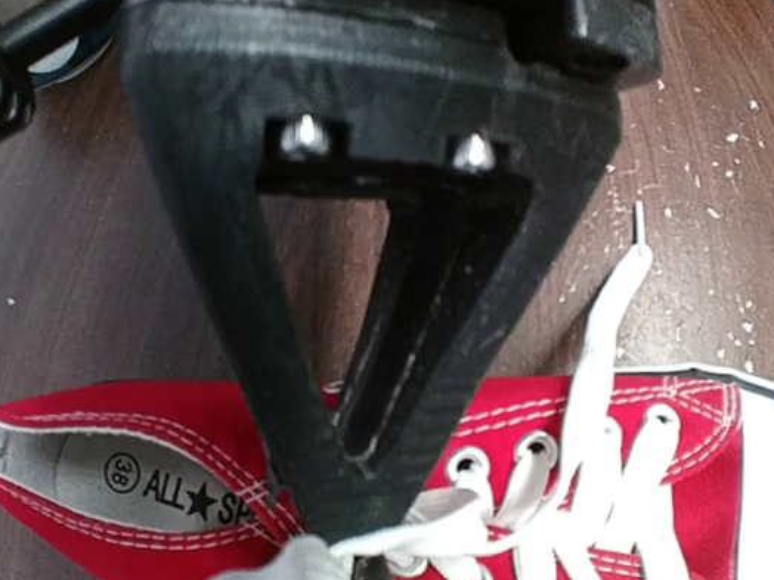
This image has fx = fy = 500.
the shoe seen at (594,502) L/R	right
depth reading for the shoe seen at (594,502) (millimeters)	92
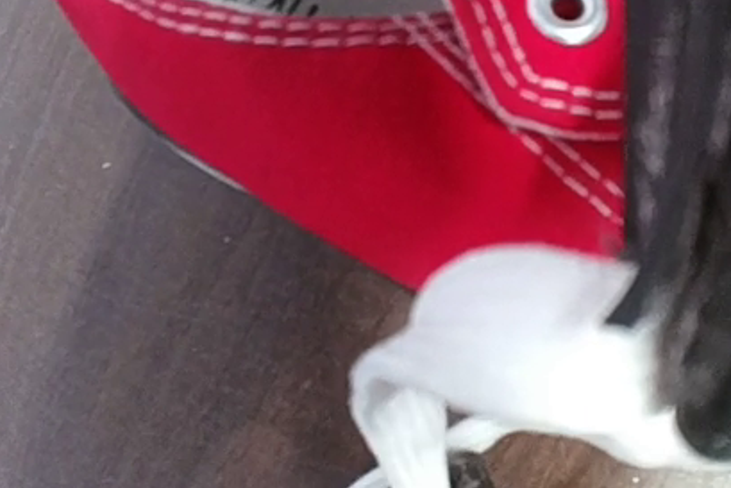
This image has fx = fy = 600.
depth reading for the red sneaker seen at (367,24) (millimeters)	74
